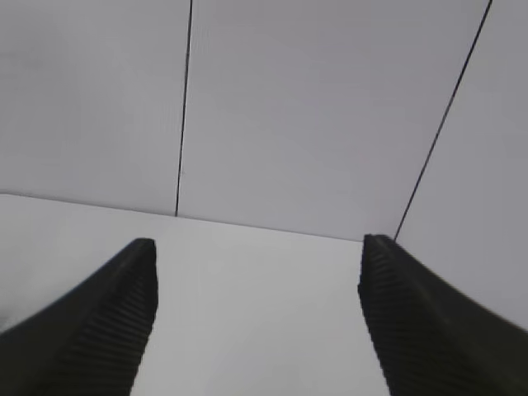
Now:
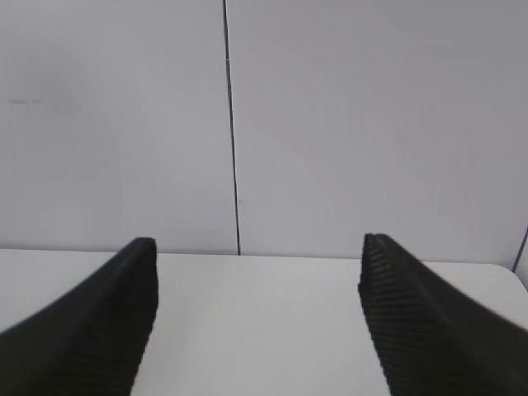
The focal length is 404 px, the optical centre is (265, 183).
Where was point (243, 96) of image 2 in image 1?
[197, 84]
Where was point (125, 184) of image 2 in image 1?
[83, 142]
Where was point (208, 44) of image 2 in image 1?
[174, 37]
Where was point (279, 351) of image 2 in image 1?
[199, 288]
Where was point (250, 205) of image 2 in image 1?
[190, 174]
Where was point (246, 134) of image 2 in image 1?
[195, 114]
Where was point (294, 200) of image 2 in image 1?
[228, 175]
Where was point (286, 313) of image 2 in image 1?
[209, 263]
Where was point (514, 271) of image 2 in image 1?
hidden
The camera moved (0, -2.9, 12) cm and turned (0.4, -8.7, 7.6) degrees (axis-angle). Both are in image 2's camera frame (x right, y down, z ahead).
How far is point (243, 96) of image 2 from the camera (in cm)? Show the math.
In image 1: (197, 84)
Lens distortion: small
With the camera's turn undone = (197, 84) rotated by (-0.4, 8.7, -7.6) degrees = (247, 94)
Disparity in x = 247 - 243 = 4 px, too small to triangulate
Estimated depth ≈ 46.9 cm
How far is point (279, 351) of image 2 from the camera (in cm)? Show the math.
In image 1: (199, 288)
Lens distortion: small
With the camera's turn undone = (199, 288) rotated by (-0.4, 8.7, -7.6) degrees = (275, 294)
Disparity in y = 294 - 351 = -57 px
Pixels from centre = 294 - 183 = 111 px
Depth = (focal length · move down - pixels from centre · move ahead) / disparity = (404 · (-2.9) - 111 · 12) / (-57) = (-1171.6 - 1332) / (-57) = -2503.6 / (-57) = 43.9 cm
